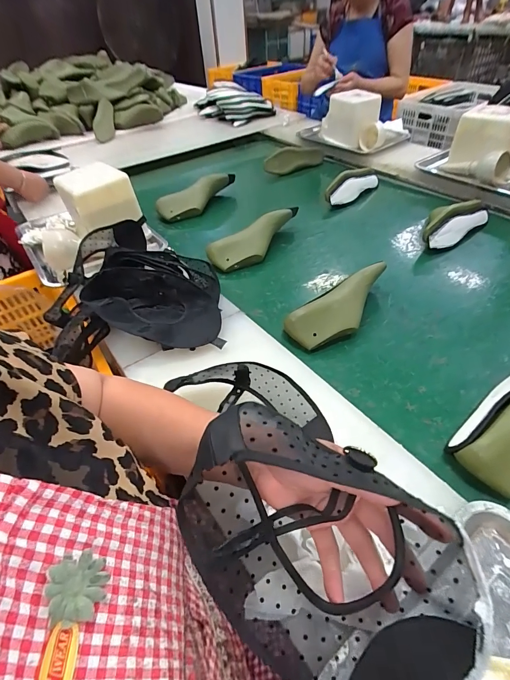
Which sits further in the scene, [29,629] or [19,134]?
[19,134]

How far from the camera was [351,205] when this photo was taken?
3.794ft

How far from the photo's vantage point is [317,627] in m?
0.338

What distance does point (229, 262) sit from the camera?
87.6 centimetres

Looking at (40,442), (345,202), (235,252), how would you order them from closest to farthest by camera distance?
(40,442), (235,252), (345,202)

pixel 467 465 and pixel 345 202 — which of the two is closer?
pixel 467 465

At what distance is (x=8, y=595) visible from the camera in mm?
180

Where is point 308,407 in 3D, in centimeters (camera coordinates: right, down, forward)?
(7.5, 9.5, 48.6)

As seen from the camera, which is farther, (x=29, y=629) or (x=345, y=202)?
(x=345, y=202)

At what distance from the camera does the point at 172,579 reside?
10.19 inches

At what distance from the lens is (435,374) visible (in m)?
0.612

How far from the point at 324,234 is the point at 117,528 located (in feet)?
3.182

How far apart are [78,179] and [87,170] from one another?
4.7 centimetres

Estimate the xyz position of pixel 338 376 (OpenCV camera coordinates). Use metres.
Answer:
(0.148, 0.065, 0.615)

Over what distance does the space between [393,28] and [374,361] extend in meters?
1.680

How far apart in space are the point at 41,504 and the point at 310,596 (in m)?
0.210

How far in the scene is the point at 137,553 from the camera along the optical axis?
243 millimetres

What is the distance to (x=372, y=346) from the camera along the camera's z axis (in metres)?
0.669

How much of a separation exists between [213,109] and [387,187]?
1.276m

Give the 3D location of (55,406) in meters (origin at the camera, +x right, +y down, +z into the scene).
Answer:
(-0.147, 0.049, 0.254)

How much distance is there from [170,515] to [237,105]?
2.050m

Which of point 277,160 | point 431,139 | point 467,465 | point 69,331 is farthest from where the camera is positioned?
point 431,139

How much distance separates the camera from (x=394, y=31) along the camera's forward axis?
149.9 cm
